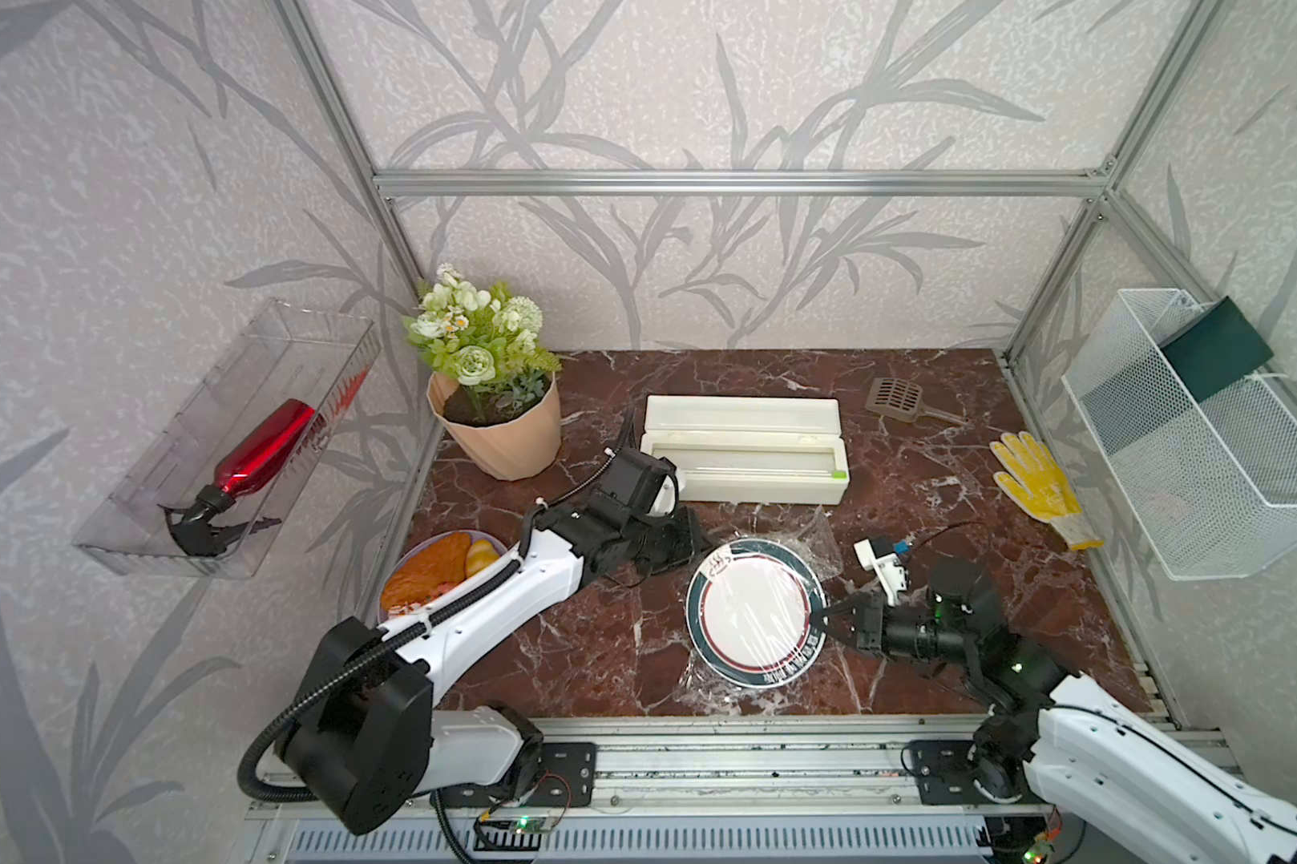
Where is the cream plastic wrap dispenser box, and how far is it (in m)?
(740, 450), 0.972 m
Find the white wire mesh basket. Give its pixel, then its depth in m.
(1239, 490), 0.613 m
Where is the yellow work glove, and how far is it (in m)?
(1038, 486), 1.024 m
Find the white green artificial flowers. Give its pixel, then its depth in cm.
(479, 342), 85.4 cm
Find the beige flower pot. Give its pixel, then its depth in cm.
(523, 446), 93.3 cm
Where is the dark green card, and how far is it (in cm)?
(1217, 348), 74.2 cm
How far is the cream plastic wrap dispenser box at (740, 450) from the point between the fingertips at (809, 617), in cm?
30.4
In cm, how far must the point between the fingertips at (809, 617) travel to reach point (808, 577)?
4.9
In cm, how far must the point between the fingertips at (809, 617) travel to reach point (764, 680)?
9.6
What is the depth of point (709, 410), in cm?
102.8
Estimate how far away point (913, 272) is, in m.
1.134
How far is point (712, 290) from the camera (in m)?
1.156
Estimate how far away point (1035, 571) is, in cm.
93.1
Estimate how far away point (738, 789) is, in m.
0.741
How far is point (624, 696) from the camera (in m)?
0.815
